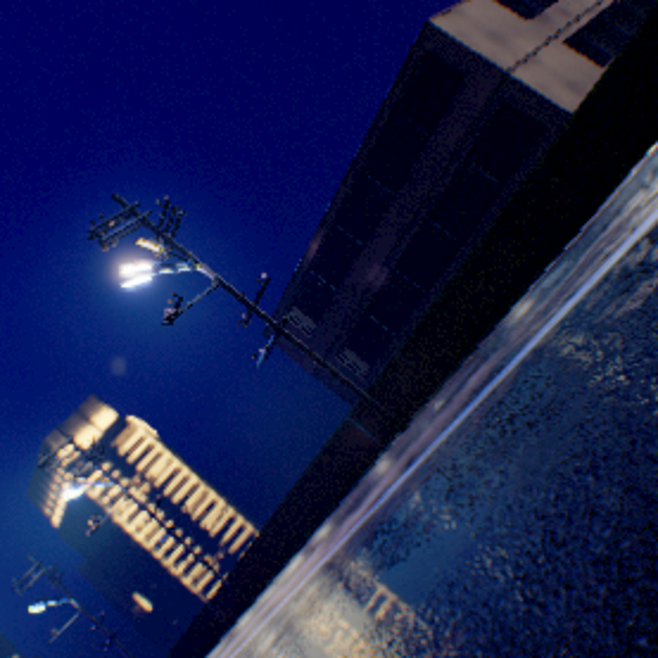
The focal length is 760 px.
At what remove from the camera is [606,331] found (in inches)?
164

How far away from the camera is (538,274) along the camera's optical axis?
15.3 metres

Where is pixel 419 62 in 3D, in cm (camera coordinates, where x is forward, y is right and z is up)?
(2547, 277, 871)

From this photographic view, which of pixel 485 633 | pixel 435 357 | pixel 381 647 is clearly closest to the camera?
pixel 485 633

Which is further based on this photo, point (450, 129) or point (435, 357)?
point (450, 129)

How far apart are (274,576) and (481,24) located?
19.7 m

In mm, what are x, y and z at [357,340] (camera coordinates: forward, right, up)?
(33729, 1021, -516)

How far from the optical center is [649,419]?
7.91 ft

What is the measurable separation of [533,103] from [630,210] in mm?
17320

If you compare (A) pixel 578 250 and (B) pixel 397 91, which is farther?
(B) pixel 397 91

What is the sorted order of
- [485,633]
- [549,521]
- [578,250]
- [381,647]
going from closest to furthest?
[485,633], [549,521], [381,647], [578,250]

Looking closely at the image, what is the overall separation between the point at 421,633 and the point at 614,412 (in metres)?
1.06

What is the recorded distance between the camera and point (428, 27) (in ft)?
80.7

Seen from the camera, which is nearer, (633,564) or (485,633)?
(633,564)

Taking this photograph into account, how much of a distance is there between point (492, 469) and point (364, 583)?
162 cm

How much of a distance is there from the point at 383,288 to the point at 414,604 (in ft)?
93.2

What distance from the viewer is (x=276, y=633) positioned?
28.2ft

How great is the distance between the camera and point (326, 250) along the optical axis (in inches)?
1262

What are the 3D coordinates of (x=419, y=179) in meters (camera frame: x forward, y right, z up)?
(27.49, 2.99, 5.29)

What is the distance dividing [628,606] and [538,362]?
425 centimetres

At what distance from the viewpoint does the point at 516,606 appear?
2.19 meters

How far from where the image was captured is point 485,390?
7.73 meters

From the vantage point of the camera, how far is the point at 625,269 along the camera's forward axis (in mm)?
5263
